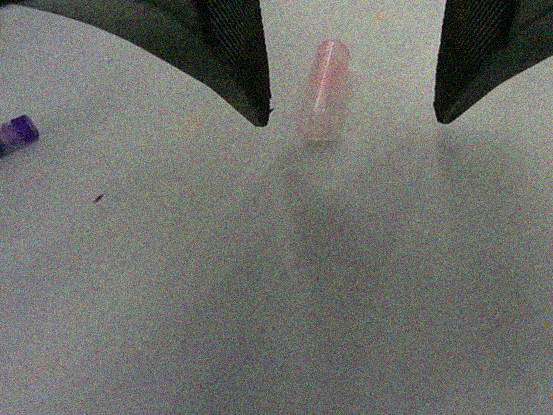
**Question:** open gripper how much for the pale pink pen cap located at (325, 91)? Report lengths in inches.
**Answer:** 0.6 in

